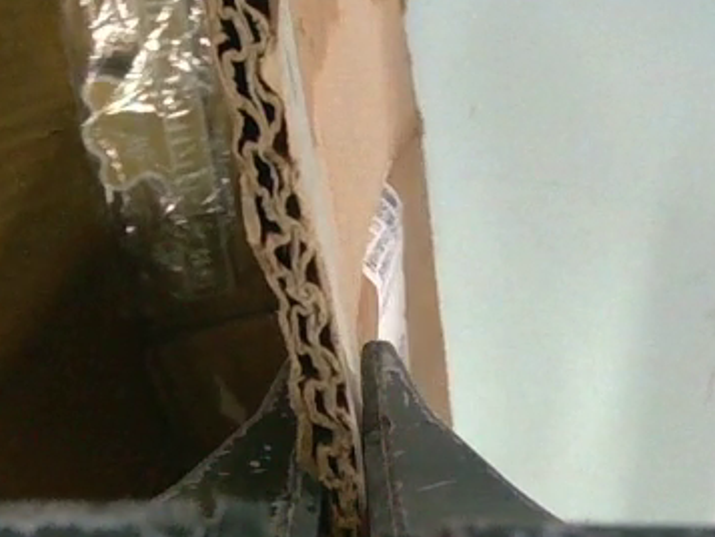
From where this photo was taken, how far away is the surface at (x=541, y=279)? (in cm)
about 51.6 cm
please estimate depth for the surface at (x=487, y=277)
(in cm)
about 49.9 cm
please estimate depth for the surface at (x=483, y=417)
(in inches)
about 18.9 in
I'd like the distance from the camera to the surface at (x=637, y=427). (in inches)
about 21.0 in
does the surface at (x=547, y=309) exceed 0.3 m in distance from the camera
yes
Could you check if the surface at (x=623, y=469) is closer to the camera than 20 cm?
no
